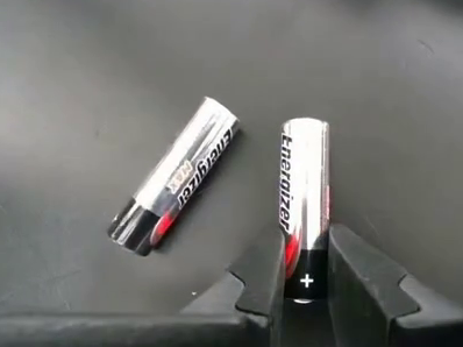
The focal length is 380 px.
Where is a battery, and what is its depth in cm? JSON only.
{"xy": [142, 222], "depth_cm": 10.1}
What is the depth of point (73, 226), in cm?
10.7
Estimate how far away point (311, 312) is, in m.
0.10
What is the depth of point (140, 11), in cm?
11.4
